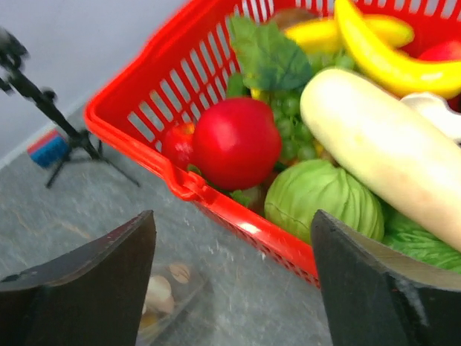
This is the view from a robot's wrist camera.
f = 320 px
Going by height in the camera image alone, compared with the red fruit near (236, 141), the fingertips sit lower.
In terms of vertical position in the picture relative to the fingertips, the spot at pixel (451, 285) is further down.
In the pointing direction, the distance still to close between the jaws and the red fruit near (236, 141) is 10.5 cm.
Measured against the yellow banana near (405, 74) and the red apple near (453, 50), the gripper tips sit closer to the yellow banana.
